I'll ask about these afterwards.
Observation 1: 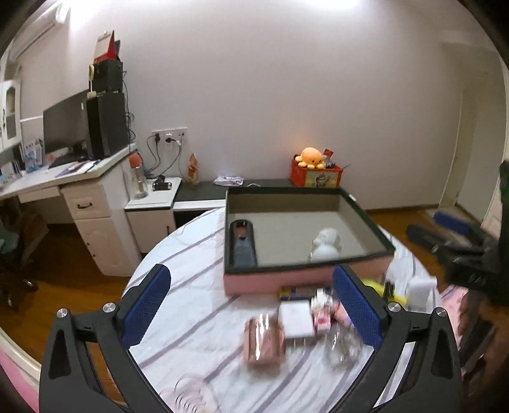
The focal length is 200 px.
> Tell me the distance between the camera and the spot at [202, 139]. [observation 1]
The spot at [202, 139] sits about 121.5 cm away.
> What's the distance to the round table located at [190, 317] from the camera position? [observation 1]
About 21.9 cm from the camera.
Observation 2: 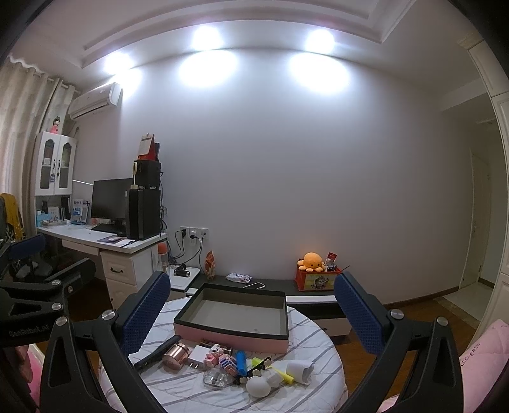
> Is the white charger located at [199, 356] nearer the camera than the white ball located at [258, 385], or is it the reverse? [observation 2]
The closer one is the white ball.
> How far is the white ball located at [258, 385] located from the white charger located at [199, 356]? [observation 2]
Approximately 14.9 cm.
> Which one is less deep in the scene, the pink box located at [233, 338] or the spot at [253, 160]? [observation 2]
Looks like the pink box located at [233, 338].
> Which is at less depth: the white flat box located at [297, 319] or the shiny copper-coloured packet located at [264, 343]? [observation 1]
Pretty sure it's the shiny copper-coloured packet.
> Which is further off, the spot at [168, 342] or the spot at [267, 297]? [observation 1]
The spot at [267, 297] is further.
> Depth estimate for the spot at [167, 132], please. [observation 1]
It's roughly 114.1 cm from the lens.
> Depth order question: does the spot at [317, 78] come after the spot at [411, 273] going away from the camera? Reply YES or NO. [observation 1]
YES.
